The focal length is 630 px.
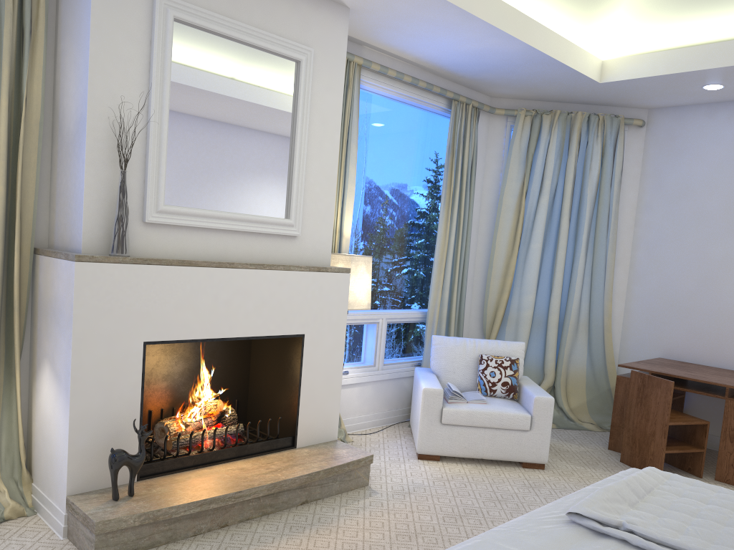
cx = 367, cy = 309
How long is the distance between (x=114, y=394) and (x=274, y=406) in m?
1.03

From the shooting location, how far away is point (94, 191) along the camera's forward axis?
8.37 ft

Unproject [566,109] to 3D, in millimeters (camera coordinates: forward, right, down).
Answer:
(4950, 1557, -1560)

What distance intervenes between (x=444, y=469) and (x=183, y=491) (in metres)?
1.63

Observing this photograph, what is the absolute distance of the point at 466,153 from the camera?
15.4 feet

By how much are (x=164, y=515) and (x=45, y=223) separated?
54.3 inches

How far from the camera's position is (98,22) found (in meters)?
2.48

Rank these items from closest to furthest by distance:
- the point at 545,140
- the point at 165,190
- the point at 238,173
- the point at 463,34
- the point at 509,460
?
the point at 165,190 < the point at 238,173 < the point at 463,34 < the point at 509,460 < the point at 545,140

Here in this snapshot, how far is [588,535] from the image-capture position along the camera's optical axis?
1.73 m

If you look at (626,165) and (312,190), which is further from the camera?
(626,165)

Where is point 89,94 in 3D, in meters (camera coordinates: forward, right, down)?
(2.49, -1.09, -0.84)

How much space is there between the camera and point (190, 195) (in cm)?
283

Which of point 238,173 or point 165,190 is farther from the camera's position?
point 238,173

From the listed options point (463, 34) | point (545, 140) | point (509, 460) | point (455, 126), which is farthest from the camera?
point (545, 140)

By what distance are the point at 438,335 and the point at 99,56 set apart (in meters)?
2.64

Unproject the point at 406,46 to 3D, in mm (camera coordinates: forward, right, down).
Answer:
(3895, 240, -1614)

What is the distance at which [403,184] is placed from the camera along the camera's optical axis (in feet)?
14.7

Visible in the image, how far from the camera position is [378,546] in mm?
2680

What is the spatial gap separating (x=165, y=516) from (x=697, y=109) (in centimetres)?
452

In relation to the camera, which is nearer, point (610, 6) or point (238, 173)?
point (238, 173)

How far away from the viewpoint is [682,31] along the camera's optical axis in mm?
4000

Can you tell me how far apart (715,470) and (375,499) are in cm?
240

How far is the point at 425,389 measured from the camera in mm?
3799
